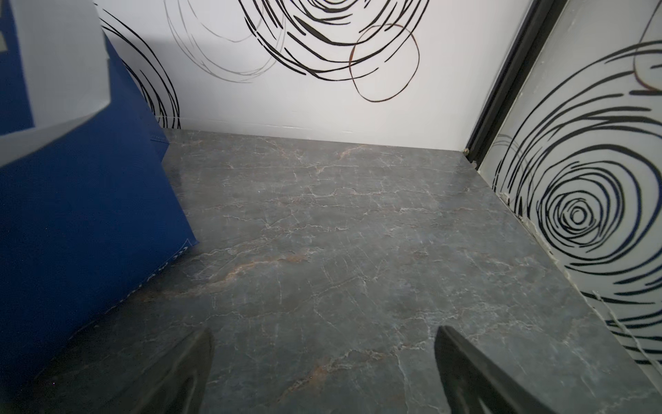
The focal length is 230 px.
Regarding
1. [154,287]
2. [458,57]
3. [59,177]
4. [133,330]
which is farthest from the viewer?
[458,57]

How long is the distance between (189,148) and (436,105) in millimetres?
460

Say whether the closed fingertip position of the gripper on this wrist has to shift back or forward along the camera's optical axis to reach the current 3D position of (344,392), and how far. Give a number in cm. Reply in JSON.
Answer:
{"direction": "forward", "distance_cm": 6.4}

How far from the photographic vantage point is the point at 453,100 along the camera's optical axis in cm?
43.8

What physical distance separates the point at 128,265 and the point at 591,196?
1.620 ft

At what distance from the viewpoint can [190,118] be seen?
1.592ft

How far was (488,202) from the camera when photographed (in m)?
0.331

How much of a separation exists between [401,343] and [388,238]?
0.354 feet

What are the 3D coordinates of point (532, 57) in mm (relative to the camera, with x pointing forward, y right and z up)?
(365, 329, 219)

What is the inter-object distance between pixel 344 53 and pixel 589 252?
0.436 metres

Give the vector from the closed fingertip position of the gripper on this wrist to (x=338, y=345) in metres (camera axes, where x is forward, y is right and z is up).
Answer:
(0.085, 0.010, -0.051)

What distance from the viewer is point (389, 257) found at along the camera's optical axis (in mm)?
248

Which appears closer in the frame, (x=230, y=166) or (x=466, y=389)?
(x=466, y=389)

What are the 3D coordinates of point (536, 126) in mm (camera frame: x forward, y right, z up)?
(361, 332, 116)

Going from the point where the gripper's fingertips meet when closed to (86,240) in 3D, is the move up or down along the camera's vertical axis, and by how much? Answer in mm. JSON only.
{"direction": "up", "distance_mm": 29}

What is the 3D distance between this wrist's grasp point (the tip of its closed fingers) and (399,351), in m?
0.116

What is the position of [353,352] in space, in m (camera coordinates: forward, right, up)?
(0.178, 0.023, -0.105)

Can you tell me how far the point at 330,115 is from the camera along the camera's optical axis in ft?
1.533

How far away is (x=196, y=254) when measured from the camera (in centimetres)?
23.7

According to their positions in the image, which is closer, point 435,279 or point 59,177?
point 59,177

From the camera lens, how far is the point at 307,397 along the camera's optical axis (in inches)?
6.14

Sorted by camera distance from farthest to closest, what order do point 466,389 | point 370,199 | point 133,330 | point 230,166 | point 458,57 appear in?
1. point 458,57
2. point 230,166
3. point 370,199
4. point 133,330
5. point 466,389

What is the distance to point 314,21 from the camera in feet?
1.268

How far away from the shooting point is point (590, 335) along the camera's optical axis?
19.8 cm

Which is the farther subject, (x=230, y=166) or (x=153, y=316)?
(x=230, y=166)

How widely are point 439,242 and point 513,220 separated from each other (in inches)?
4.85
